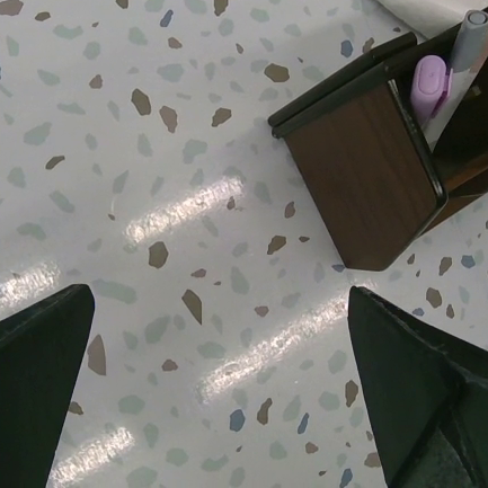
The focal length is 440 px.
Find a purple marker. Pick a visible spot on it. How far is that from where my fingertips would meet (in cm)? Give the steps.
Where the fingertips would meet: pixel (218, 293), depth ≈ 14.8 cm
Purple marker: pixel (429, 88), depth ≈ 21.1 cm
Forward = object depth - fingertip depth = 21.1 - 14.8 = 6.3 cm
Right of the fingertips ≈ 9.8 cm
Down from the fingertips ≈ -8.8 cm
Total distance = √(forward² + right² + down²) = √(6.3² + 9.8² + (-8.8)²) = 14.6 cm
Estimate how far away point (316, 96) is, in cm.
27.8
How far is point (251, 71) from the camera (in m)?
0.350
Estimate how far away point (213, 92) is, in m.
0.339
